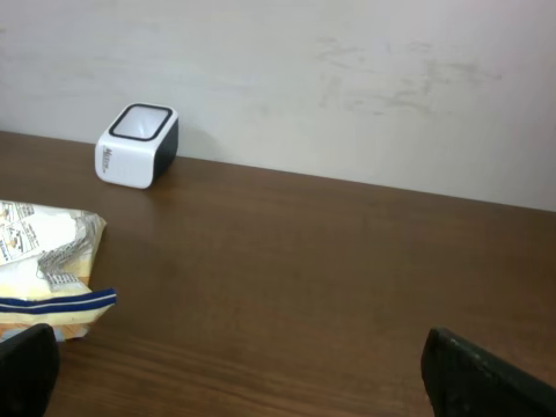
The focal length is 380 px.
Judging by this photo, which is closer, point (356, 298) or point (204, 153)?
point (356, 298)

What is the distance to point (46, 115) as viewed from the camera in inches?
24.91

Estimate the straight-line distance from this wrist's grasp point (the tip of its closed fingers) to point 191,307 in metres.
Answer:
0.260

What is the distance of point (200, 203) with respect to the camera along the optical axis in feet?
1.665

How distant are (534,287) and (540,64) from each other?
300 millimetres

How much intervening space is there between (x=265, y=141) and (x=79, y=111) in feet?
1.090

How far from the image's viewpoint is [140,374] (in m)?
0.271

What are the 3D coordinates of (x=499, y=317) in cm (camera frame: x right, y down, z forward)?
(21.6, 10.7, 39.1)

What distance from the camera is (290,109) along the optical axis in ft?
1.943

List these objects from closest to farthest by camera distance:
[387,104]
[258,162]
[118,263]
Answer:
[118,263], [387,104], [258,162]

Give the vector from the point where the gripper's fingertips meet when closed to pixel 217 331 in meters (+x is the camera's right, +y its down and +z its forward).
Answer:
(-0.042, 0.071, 0.225)

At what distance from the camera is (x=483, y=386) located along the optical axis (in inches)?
2.98

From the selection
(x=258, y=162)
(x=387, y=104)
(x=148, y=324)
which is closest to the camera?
(x=148, y=324)

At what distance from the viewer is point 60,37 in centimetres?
56.8

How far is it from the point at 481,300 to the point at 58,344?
1.326ft

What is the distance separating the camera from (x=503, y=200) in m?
0.631

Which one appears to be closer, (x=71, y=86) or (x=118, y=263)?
(x=118, y=263)

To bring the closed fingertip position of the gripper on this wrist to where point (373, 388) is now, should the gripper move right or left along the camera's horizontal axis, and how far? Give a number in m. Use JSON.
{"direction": "right", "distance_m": 0.082}

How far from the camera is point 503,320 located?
0.388 meters

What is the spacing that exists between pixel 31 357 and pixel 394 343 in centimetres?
31.6

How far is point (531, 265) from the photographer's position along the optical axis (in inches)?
19.03

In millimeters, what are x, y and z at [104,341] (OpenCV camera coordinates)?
(-140, 108, 291)

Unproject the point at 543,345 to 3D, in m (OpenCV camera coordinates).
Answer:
(0.240, 0.125, 0.366)

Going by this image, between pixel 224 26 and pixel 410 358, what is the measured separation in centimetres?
48.7

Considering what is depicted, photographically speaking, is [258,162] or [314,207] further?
[258,162]

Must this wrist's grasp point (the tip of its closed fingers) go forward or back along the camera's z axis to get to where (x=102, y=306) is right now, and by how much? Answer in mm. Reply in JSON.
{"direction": "forward", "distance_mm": 163}

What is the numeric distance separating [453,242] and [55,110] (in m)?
0.668
